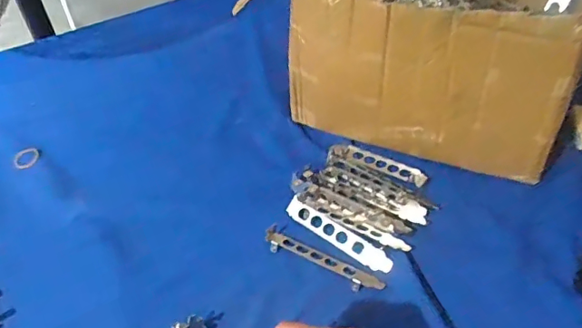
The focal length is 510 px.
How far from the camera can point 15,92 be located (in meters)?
0.732

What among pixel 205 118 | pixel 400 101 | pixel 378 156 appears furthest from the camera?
pixel 205 118

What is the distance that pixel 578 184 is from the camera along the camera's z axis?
0.541 m

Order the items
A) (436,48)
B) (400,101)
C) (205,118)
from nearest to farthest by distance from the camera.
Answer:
(436,48), (400,101), (205,118)

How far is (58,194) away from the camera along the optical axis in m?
0.575

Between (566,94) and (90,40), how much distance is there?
0.702 meters

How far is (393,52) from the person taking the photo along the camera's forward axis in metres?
0.488

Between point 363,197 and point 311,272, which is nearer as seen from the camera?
point 311,272

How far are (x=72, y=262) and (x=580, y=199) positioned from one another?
0.526 meters

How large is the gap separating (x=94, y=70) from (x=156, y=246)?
1.192 feet

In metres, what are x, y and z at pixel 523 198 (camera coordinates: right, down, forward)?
(0.250, 0.037, 0.546)

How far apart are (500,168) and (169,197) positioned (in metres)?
0.359

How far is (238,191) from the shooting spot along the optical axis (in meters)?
0.563

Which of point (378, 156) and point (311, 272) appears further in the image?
point (378, 156)

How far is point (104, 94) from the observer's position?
0.711 m

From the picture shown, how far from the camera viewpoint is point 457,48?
46.5cm

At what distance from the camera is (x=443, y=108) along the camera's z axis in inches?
20.30

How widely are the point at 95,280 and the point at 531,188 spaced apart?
458 mm

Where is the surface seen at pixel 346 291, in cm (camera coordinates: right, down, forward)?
(5.0, 11.5, 45.9)

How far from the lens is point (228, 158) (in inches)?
23.76

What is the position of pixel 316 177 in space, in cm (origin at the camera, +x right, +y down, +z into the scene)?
(2.8, 1.4, 55.0)

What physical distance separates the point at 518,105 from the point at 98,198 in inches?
17.65

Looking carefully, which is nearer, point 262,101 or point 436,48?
point 436,48
